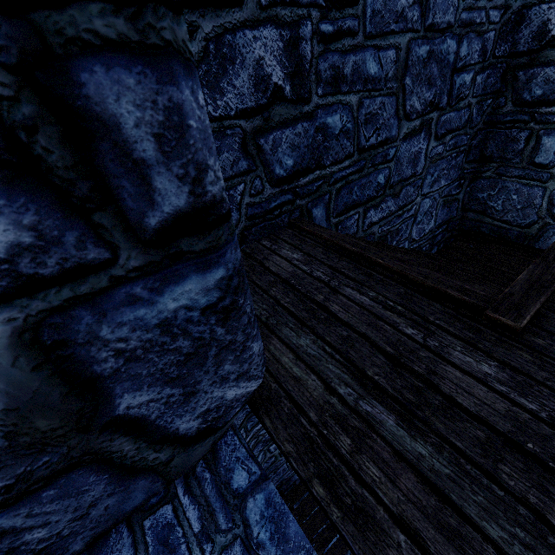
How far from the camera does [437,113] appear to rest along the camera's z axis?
3896 mm

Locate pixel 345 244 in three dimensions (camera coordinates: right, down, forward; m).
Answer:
(0.59, -0.28, 2.39)

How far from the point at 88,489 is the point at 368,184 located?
12.5 feet

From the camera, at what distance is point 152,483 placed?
1086 mm

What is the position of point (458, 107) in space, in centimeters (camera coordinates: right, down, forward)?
(271, -254, 415)

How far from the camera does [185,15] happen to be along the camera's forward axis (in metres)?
1.81

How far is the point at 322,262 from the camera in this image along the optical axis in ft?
7.52

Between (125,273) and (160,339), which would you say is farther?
(160,339)

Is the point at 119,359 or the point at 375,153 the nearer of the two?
the point at 119,359

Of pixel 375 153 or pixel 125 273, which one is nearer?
pixel 125 273

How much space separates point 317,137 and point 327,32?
2.70ft

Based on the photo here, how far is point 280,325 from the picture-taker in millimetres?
1781

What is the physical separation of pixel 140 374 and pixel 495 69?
241 inches

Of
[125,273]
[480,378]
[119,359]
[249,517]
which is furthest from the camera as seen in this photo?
[480,378]

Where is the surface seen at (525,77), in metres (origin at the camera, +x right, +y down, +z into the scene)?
(3.76, -3.04, 4.21)

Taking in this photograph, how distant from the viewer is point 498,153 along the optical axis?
487 centimetres

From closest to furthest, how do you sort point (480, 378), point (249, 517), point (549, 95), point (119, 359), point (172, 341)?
point (119, 359)
point (172, 341)
point (249, 517)
point (480, 378)
point (549, 95)

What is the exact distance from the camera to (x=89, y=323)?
2.24ft

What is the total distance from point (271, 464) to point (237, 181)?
546 cm

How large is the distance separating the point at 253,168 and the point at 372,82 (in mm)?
1693

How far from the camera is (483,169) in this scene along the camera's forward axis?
5.10 meters

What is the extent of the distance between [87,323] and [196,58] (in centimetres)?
208

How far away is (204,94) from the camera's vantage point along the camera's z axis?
6.77 ft
